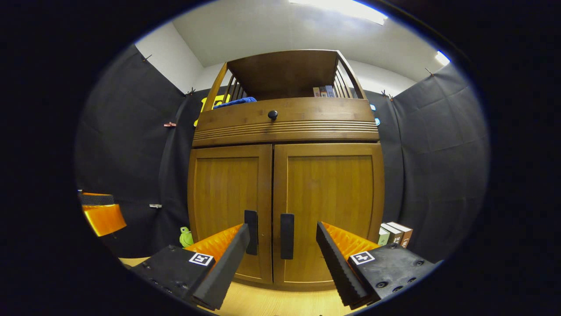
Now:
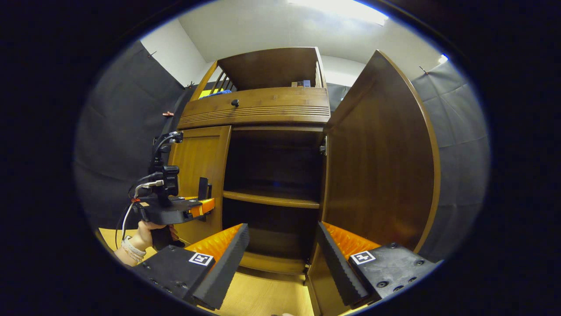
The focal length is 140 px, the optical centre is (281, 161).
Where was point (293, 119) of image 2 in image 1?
[347, 136]
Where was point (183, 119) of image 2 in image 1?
[200, 133]
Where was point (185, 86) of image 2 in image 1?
[185, 93]
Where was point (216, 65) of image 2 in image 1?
[226, 68]
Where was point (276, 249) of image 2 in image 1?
hidden
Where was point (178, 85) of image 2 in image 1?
[177, 92]
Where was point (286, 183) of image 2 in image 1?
hidden
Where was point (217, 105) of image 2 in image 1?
[245, 118]
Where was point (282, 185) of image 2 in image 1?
hidden
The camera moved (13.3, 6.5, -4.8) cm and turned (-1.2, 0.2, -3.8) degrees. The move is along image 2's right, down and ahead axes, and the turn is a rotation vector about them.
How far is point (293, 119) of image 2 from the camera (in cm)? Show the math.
Same point in image 1: (347, 136)
Lens distortion: too large to triangulate
Estimated depth ≈ 36.5 cm
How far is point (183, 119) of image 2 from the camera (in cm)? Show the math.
Same point in image 1: (200, 133)
Lens distortion: too large to triangulate
Estimated depth ≈ 44.0 cm
